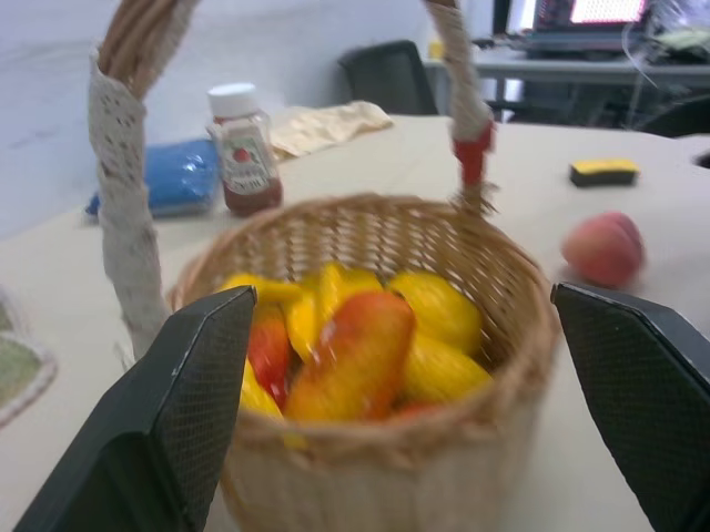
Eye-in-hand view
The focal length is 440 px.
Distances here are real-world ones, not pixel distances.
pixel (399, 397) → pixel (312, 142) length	57.0 centimetres.
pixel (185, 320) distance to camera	7.5 centimetres.
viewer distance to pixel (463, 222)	27.5 centimetres.
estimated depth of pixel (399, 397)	24.1 centimetres.
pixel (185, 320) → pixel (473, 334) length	22.8 centimetres.
